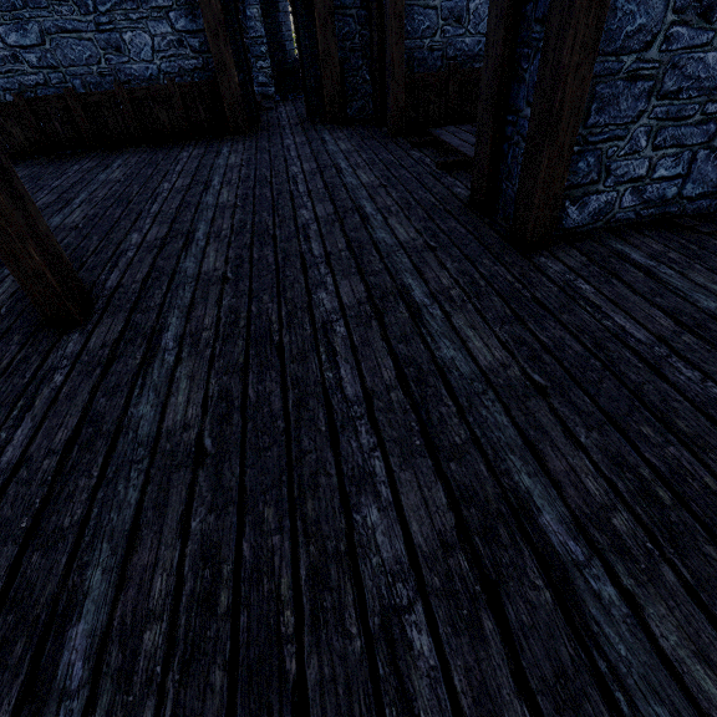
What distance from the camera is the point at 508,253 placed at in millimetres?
3691

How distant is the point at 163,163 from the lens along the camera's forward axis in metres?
7.21

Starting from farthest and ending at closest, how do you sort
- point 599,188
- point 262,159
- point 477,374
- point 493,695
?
point 262,159 → point 599,188 → point 477,374 → point 493,695

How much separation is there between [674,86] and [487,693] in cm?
439

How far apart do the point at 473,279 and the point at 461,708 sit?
2.83 metres

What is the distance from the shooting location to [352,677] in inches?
56.5

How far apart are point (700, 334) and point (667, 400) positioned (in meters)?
0.79

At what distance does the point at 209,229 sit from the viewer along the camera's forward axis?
4704 mm

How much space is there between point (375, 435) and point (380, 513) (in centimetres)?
46

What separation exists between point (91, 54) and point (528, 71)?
8488 mm

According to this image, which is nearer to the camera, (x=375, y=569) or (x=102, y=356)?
(x=375, y=569)

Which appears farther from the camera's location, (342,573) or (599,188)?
(599,188)

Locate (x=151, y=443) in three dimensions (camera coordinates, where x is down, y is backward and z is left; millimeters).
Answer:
(486, -2311, 1188)

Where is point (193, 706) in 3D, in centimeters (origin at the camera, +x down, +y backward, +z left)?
(120, -141, 57)

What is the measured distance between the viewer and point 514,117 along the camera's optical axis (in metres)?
3.70

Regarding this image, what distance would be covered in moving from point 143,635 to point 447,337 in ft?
7.48

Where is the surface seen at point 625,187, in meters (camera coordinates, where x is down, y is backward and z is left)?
(-1.62, -3.69, -2.52)

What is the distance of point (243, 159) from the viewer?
23.0 ft

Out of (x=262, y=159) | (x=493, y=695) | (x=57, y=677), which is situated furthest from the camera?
(x=262, y=159)

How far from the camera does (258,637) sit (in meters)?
1.55

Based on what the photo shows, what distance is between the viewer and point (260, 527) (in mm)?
1882

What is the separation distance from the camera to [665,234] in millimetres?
3734
